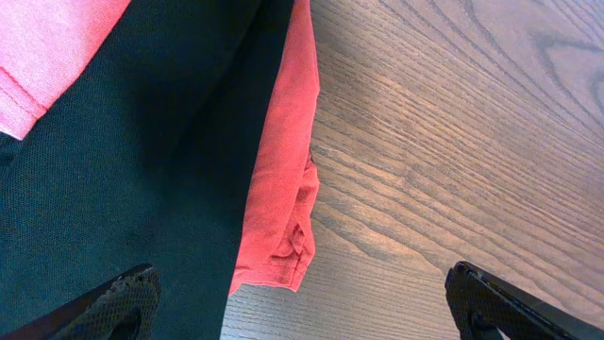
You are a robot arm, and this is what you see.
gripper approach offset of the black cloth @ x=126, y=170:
7.4 centimeters.
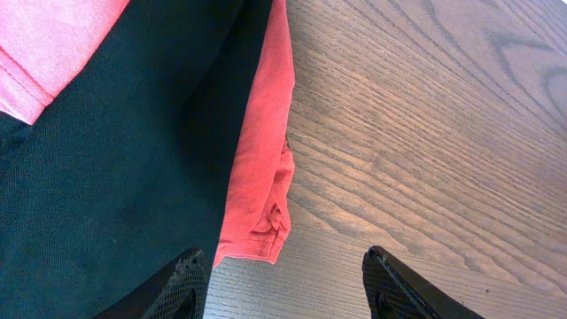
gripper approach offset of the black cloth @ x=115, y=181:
7.8 centimeters.
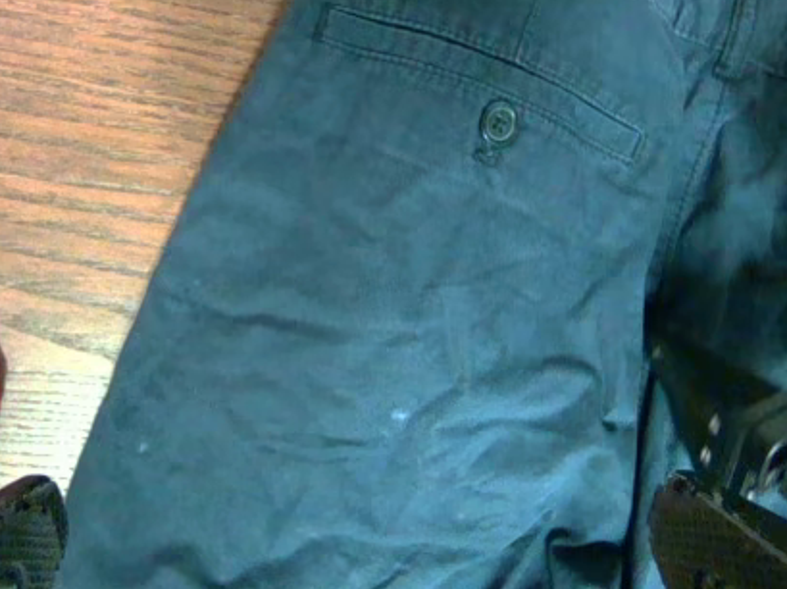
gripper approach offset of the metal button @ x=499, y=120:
18.6 centimeters.
